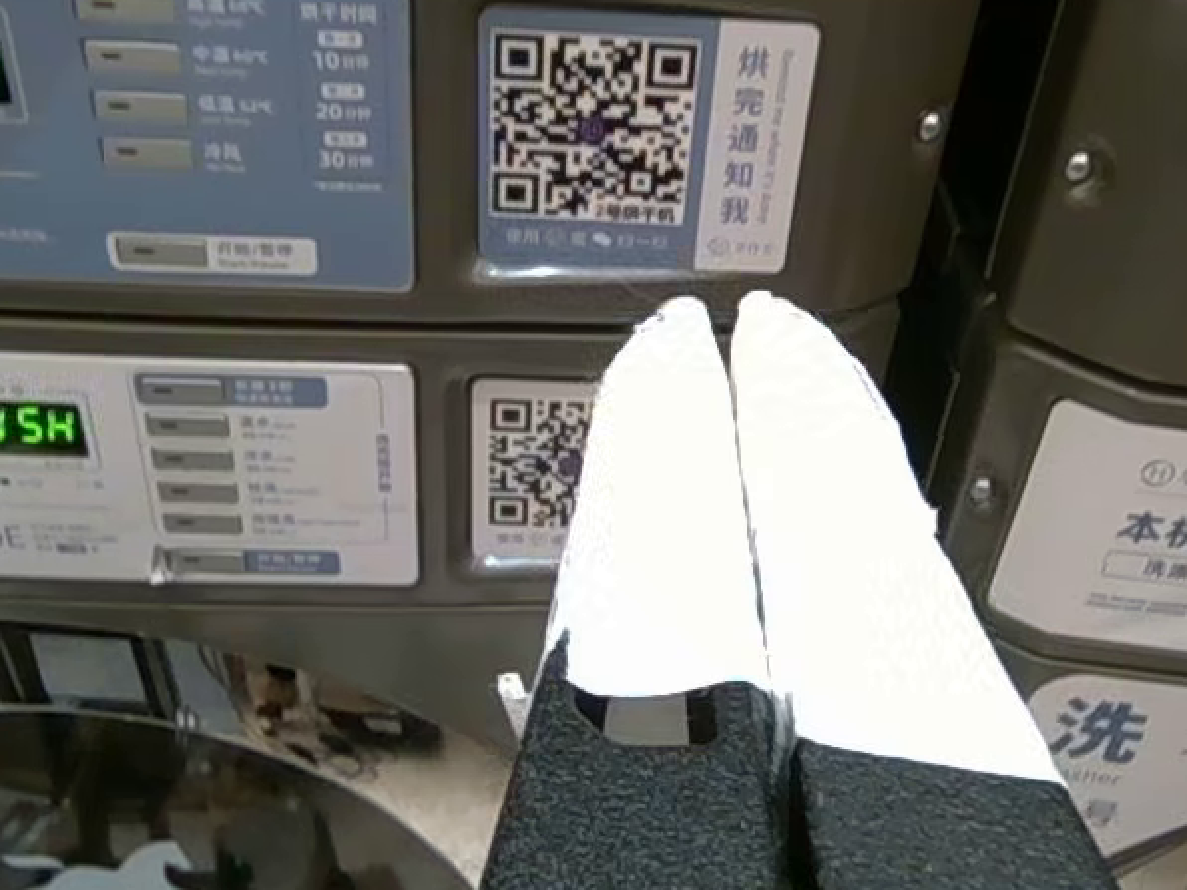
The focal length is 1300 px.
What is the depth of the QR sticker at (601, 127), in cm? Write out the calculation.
True size ~ 6.2 cm
Opposite edges: (488, 122), (693, 132)
Size in the image = sqrt((693 - 488)**2 + (132 - 122)**2) = 205 px
Distance = focal length * true size / size in the image = 1300 * 6.2 / 205 = 39.3 cm
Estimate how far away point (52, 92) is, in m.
0.371
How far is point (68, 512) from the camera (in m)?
0.465
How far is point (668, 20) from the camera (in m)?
0.372
